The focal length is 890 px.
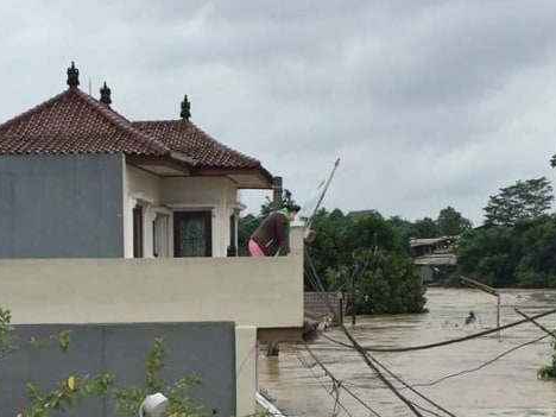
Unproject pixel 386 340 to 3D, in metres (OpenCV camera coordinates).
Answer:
(3.89, 4.73, 32.23)

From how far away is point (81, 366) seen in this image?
1188cm

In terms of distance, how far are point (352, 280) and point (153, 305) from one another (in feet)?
108

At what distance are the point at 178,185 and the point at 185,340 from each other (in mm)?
6090

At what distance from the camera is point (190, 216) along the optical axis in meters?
17.8

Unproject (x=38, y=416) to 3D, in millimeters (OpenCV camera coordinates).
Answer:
(-1317, 1145, 4863)

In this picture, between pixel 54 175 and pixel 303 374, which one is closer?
pixel 54 175

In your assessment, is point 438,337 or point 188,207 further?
point 438,337

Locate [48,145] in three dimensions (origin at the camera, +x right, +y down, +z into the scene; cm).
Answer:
(-392, -107, 1507)

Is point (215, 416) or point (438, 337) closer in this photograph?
point (215, 416)

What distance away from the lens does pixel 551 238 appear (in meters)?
64.2

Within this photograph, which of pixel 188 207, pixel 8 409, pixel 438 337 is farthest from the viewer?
pixel 438 337

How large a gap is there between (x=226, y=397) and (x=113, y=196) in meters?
4.19

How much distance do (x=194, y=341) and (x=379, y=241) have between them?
3583 centimetres

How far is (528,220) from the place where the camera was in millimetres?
70140

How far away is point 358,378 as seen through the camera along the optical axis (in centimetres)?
2222

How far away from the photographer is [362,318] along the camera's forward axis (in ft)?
143

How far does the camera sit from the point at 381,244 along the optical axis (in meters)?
47.3

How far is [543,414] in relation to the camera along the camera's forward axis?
55.6 ft

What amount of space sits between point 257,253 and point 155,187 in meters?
4.66

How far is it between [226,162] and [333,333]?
19079 mm

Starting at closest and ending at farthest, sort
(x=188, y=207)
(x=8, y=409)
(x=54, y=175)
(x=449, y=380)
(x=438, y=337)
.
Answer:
(x=8, y=409) < (x=54, y=175) < (x=188, y=207) < (x=449, y=380) < (x=438, y=337)

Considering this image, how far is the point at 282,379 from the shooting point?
69.4ft
